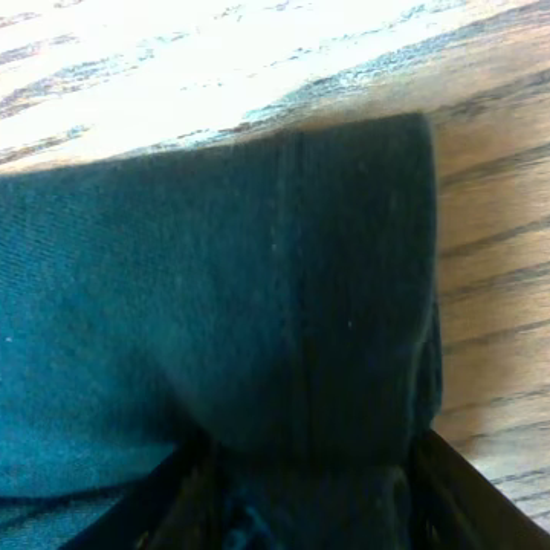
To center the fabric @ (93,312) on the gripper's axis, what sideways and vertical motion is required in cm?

Left 3.9 cm; up 2.8 cm.

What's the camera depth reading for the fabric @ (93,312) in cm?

8.7 cm.

